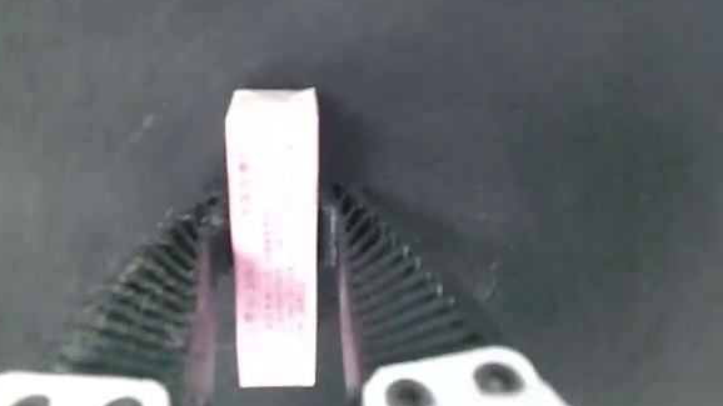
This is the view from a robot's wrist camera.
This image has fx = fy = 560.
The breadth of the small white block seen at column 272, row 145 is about 0.017 m.
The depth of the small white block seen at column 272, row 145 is 0.104 m.
